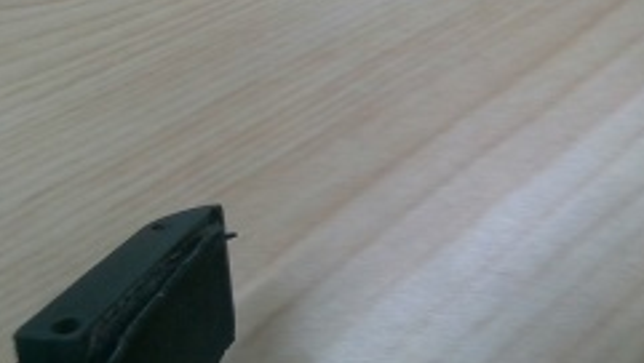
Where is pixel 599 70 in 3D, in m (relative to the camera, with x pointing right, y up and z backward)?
(0.068, 0.028, -0.135)

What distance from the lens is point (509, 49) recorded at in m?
0.141

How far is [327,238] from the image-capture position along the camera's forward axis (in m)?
0.124

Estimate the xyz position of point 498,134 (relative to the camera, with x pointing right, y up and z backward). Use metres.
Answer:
(0.041, 0.011, -0.130)

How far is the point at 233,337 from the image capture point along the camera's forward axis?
11.1 centimetres

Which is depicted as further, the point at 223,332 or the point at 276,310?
the point at 276,310

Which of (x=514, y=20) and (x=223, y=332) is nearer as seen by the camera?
(x=223, y=332)

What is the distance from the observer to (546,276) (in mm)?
114

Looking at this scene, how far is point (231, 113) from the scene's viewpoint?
0.462 ft

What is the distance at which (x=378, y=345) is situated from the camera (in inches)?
4.41

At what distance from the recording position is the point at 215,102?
0.143m

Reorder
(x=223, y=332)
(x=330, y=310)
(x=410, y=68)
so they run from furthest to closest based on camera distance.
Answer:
(x=410, y=68) → (x=330, y=310) → (x=223, y=332)

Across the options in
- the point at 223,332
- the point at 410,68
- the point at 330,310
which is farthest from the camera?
the point at 410,68

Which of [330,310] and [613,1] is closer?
[330,310]

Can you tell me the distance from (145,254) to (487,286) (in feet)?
0.222

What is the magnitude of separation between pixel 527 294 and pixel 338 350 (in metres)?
0.040

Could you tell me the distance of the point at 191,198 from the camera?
5.20 inches

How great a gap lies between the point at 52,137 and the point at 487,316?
0.346 feet

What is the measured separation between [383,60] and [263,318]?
0.068 meters

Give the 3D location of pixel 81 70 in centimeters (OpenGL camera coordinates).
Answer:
(-5.7, 2.7, -15.2)

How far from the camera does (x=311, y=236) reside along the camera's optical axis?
124mm

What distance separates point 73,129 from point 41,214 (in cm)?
2.2

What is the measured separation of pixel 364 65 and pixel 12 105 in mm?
83
